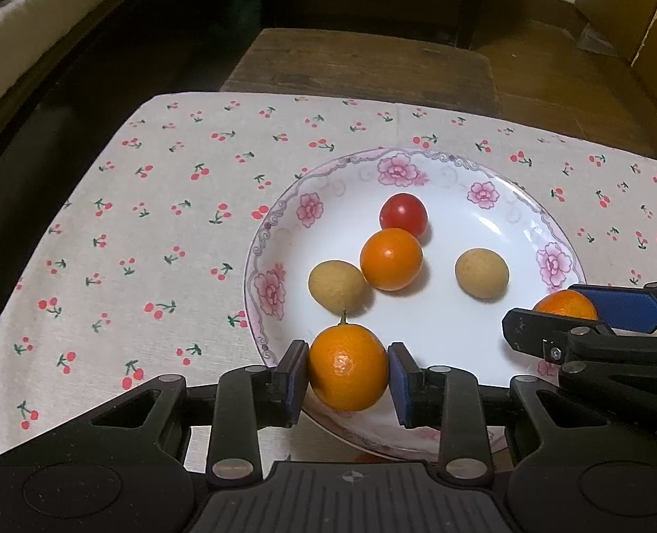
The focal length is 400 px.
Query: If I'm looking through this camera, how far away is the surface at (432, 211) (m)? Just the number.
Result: 0.245
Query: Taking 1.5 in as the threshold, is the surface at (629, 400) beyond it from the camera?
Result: Yes.
